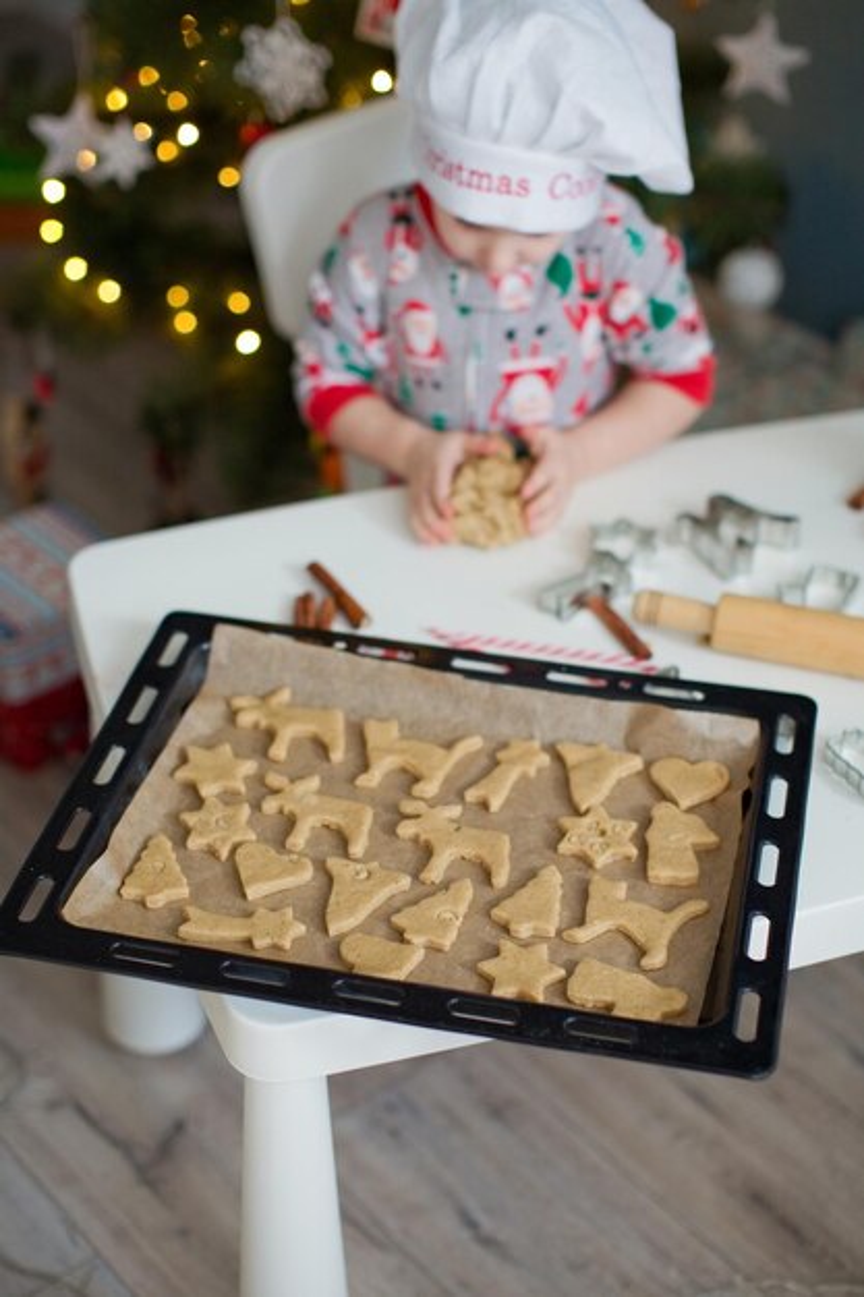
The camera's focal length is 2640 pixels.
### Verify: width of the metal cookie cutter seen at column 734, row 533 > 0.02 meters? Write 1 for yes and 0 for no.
1

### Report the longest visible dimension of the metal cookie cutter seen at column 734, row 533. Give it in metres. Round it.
0.1 meters

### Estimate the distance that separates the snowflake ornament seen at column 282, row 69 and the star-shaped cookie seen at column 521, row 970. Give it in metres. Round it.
1.1 meters

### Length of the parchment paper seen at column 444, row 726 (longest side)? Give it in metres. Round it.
0.4 meters

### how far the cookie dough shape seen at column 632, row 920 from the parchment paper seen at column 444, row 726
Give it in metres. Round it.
0.2 meters

